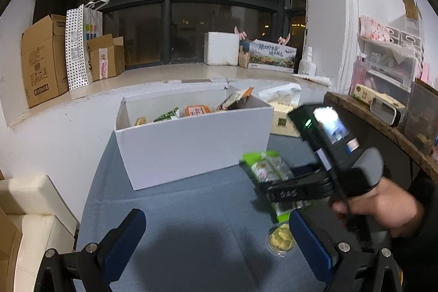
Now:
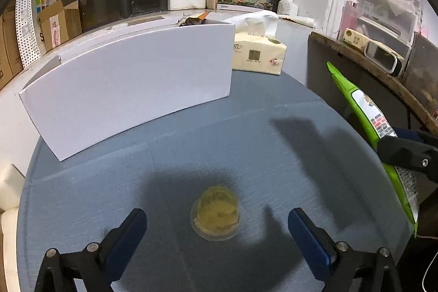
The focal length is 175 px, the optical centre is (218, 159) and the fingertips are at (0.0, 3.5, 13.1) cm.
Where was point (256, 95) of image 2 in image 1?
[283, 156]
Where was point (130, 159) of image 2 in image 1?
[200, 197]
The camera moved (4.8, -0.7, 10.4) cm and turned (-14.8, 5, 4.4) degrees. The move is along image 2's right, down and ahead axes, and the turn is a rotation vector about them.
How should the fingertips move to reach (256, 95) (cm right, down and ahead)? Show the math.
Match in image 1: (283, 156)
Lens distortion: too large to triangulate
Depth ≈ 28.1 cm
Right of the camera ≈ 6.5 cm
Down from the camera ≈ -11.1 cm
From the fingertips = (right, down, depth) - fingertips = (6.5, -11.1, 28.1) - (0.0, 3.5, 13.1) = (6.5, -14.6, 15.0) cm
Would closing now pinch that exact spot? no
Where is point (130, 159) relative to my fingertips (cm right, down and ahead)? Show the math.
Match in image 1: (200, 197)
Lens distortion: too large to triangulate
Depth ≈ 18.2 cm
Right of the camera ≈ -10.0 cm
Down from the camera ≈ 0.0 cm
From the fingertips = (right, down, depth) - fingertips = (-10.0, 0.0, 18.2) - (0.0, 3.5, 13.1) = (-10.0, -3.5, 5.1) cm
Would closing now pinch that exact spot? no
